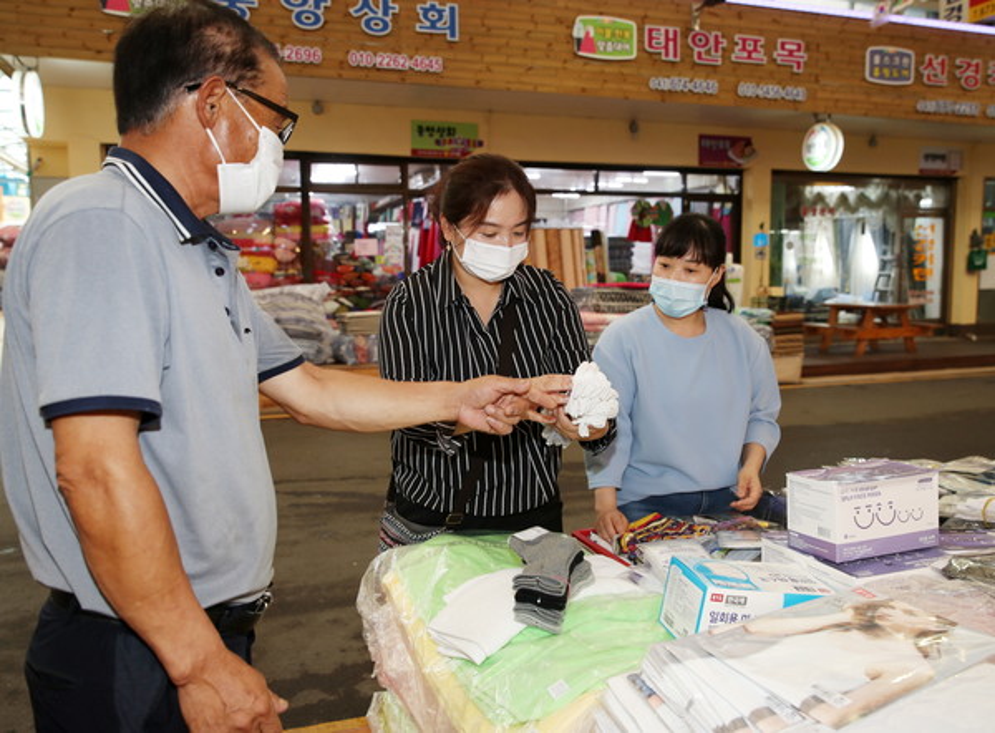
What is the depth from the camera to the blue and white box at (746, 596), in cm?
130.5
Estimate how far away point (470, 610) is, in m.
1.40
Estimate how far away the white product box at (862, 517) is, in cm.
158.0
